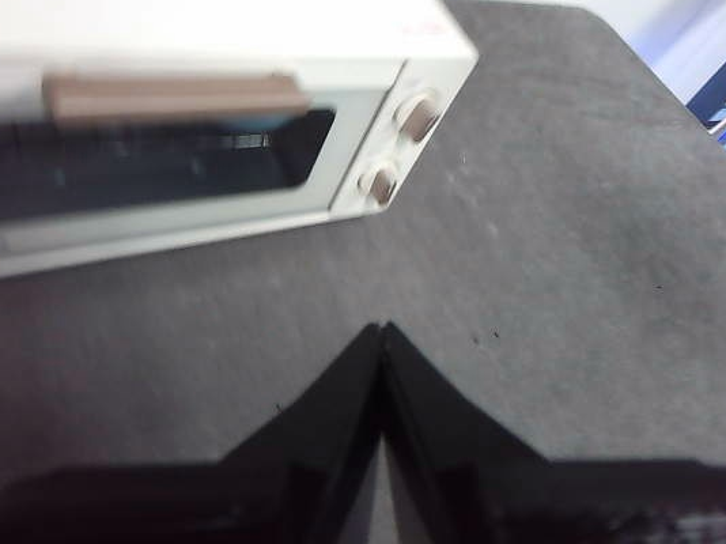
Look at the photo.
Operator: If I want the fingers aimed exactly at the oven, how do I shift them without going forward?
Robot: 104 millimetres left, 18 millimetres up
Operator: Would the hand remain short of the oven following a 500 millimetres forward move along its axis? (Y/N)
Robot: N
